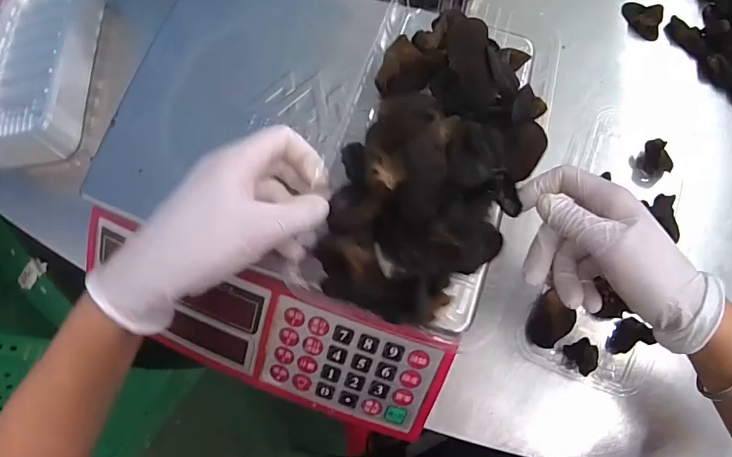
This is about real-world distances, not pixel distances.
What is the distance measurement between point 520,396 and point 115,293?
31.4 centimetres

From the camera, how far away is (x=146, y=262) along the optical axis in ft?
0.754

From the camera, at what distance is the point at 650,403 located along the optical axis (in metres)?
0.363

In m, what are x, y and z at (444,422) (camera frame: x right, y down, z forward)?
(0.067, 0.165, 0.389)

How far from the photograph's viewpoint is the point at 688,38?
1.434 ft

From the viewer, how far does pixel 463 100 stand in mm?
286

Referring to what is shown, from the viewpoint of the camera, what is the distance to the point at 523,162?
0.291 meters

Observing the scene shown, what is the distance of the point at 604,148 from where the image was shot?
41.7cm

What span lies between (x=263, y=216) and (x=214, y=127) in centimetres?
12.0

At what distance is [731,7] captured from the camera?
0.431 m

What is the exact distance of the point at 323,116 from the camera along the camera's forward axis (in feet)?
1.083

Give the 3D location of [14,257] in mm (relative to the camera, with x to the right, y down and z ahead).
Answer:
(-680, 82, 782)

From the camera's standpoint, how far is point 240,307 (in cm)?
34.6

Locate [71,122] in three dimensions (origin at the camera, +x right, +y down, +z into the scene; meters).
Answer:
(-0.302, -0.101, 0.430)
